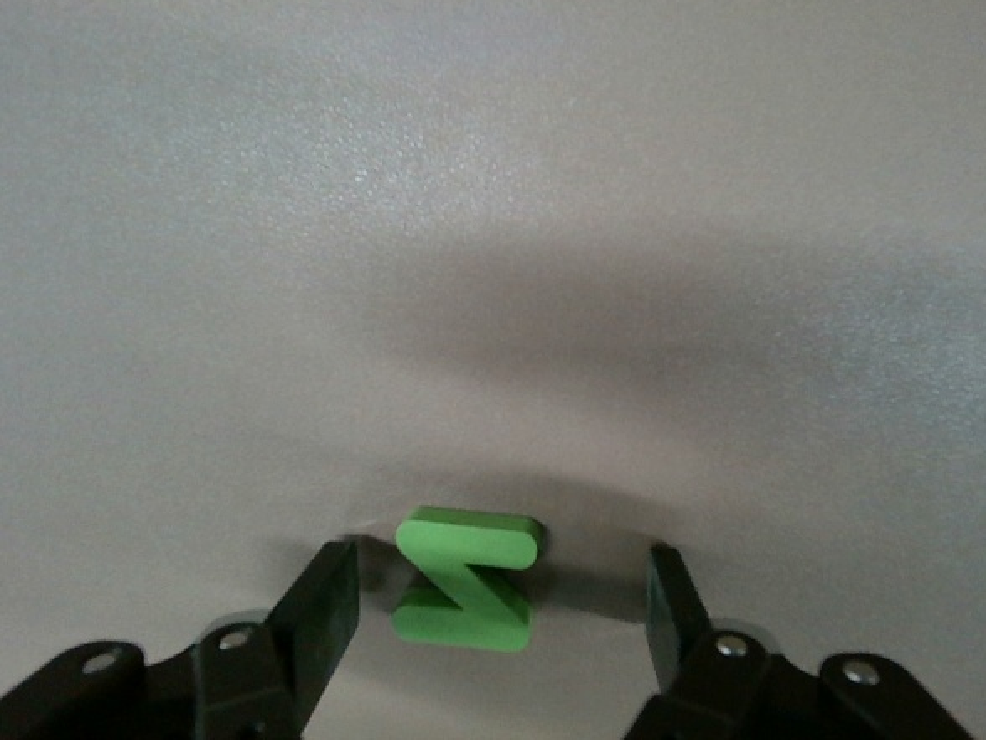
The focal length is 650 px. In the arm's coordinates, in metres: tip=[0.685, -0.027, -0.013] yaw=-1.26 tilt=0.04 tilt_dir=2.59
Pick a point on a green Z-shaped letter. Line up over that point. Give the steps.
Green Z-shaped letter: at (467, 581)
Where the gripper would land: (501, 590)
Offset right in the image ≈ -0.006 m
Offset up in the image ≈ 0.011 m
Image right, in the arm's axes = (cos(yaw), sin(yaw)) = (cos(-1.26), sin(-1.26)) = (0.306, -0.952)
Image up, in the arm's axes = (-sin(yaw), cos(yaw)) = (0.952, 0.306)
Move = offset right * image right + offset up * image up = -0.006 * (0.306, -0.952) + 0.011 * (0.952, 0.306) = (0.009, 0.009) m
Target = tip + move = (0.685, -0.027) + (0.009, 0.009) = (0.694, -0.018) m
Distance to move = sqrt(0.009^2 + 0.009^2) = 0.013 m
Lined up before the move (within 0.02 m)? 0.013 < 0.02, so yes
